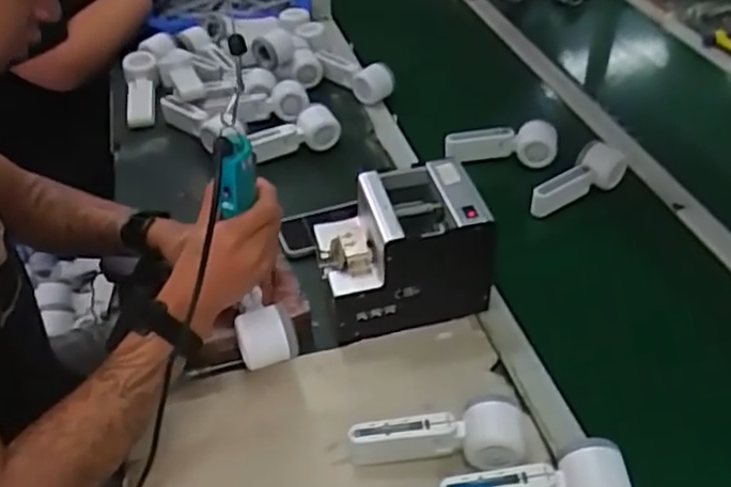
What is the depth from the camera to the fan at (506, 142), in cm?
110.4
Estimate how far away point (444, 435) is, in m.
0.683
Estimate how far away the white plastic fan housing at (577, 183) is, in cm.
103.1
